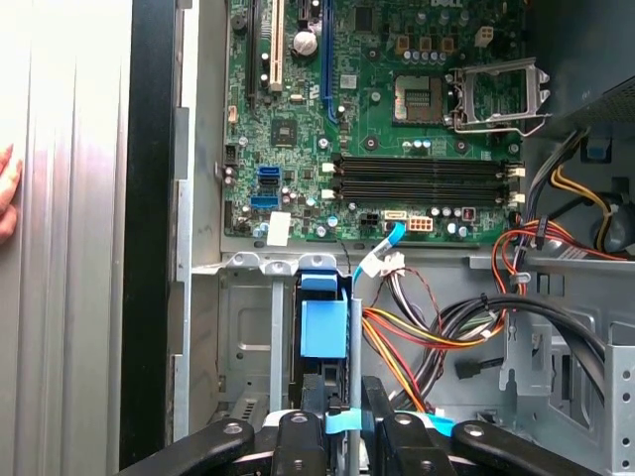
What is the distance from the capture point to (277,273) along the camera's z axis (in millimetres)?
179

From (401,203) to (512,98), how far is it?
0.421ft

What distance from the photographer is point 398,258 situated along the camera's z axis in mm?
325

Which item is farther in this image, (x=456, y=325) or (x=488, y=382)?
(x=488, y=382)

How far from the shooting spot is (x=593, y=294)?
0.237m

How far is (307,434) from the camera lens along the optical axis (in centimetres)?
10.4

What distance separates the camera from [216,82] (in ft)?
0.989

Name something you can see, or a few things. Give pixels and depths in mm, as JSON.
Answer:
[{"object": "ribbed tabletop", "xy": [60, 249], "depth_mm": 341}]

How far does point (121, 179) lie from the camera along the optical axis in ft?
1.124

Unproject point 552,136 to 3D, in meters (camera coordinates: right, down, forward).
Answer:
(0.200, -0.091, 0.331)

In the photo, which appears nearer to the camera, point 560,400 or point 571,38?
point 571,38

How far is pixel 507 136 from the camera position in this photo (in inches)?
12.79

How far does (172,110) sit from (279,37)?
18.8cm

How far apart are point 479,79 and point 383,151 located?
0.329 ft

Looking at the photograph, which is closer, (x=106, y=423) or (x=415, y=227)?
(x=415, y=227)

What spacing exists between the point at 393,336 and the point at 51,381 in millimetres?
299

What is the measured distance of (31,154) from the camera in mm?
341

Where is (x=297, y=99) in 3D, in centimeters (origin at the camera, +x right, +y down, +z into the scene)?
(-1.7, -11.9, 32.3)
